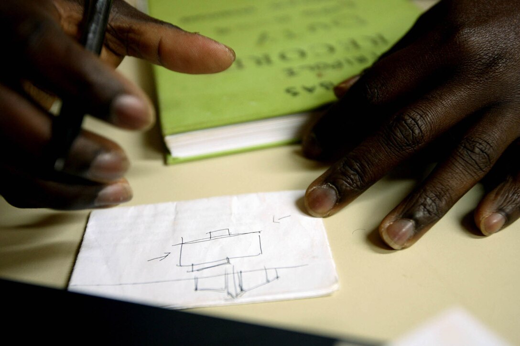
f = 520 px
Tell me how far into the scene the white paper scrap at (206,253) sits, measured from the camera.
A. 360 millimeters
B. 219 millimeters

B

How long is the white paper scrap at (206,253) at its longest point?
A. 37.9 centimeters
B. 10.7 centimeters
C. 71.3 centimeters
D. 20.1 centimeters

B

